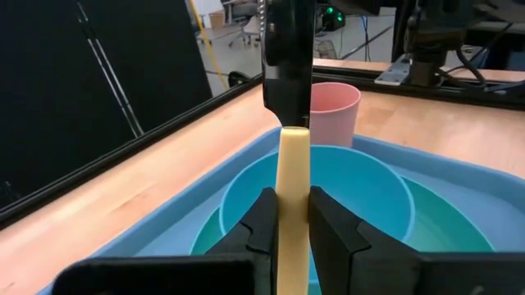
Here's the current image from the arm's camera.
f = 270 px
measured fingertip distance to the cream utensil near (293,206) = 0.4 inches
